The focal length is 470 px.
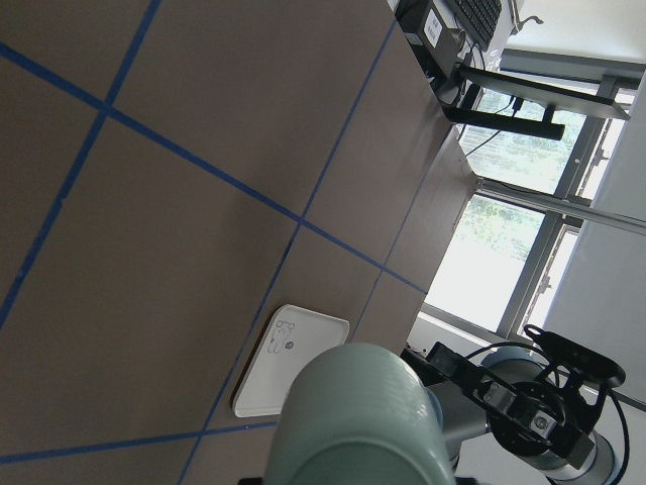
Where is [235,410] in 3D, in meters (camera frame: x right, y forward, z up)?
(-0.156, 0.839, -0.298)

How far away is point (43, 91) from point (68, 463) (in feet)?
1.485

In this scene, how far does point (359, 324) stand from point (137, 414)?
1.983ft

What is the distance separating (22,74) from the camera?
0.405 m

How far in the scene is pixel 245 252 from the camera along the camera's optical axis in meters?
0.720

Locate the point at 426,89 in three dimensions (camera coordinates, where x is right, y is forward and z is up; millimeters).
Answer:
(221, 1000, 331)

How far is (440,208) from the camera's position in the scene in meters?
1.310

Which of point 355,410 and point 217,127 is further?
point 217,127

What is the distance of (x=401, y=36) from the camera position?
2.801 feet

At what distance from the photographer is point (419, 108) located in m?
1.006

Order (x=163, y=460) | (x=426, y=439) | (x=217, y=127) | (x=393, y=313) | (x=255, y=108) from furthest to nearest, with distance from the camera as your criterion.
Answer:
(x=393, y=313), (x=163, y=460), (x=255, y=108), (x=217, y=127), (x=426, y=439)

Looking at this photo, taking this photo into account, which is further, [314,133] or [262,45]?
[314,133]

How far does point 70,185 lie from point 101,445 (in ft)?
1.188

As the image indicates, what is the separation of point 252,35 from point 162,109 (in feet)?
0.518

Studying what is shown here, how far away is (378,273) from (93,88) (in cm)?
79.2

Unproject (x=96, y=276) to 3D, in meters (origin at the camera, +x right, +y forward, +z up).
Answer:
(-0.256, 0.529, -0.036)

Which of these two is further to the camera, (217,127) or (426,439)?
(217,127)

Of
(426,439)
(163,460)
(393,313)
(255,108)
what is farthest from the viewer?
(393,313)

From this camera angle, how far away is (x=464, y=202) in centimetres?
145.5

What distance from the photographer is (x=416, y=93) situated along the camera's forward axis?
97.1cm

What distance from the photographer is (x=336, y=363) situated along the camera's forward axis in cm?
17.0

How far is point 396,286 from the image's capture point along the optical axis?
125.1cm
